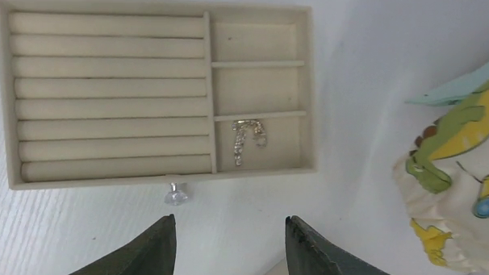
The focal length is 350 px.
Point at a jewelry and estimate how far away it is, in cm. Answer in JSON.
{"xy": [240, 125], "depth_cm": 29.0}
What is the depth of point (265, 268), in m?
0.307
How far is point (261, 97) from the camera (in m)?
0.293
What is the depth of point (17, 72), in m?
0.245
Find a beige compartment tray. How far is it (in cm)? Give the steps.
Location: (133, 77)
Edge pixels: (2, 92), (311, 79)
Size in pixels = √((311 − 2)² + (92 − 79)²) = 309 px
Real size ≈ 22.8 cm
Depth = focal length × real size / size in pixels = 350 × 22.8 / 309 = 25.8 cm
